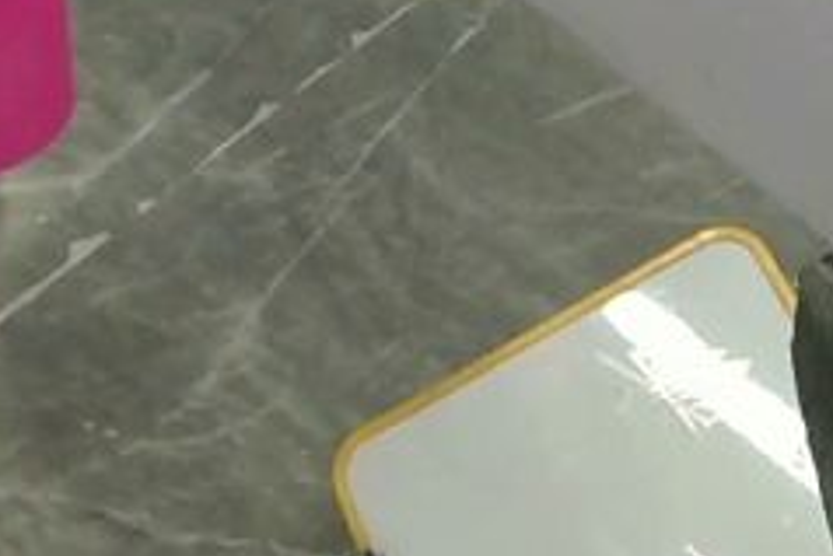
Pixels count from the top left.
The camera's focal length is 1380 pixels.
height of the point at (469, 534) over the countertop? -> It's 53 mm up.
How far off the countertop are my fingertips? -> The drop is 477 mm.
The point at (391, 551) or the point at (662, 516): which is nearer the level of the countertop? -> The point at (391, 551) is lower.
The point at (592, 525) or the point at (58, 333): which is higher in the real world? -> It's the point at (592, 525).
